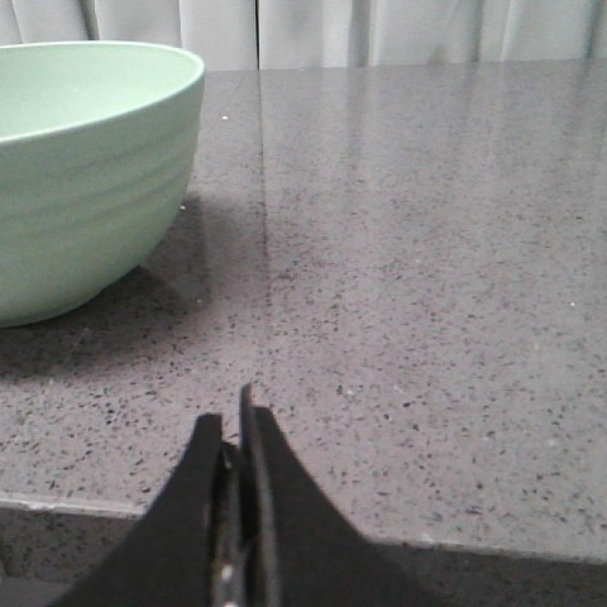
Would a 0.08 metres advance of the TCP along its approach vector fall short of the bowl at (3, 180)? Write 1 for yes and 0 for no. 1
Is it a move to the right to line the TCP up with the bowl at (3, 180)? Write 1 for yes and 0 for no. 0
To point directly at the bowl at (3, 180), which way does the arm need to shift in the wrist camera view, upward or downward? Up.
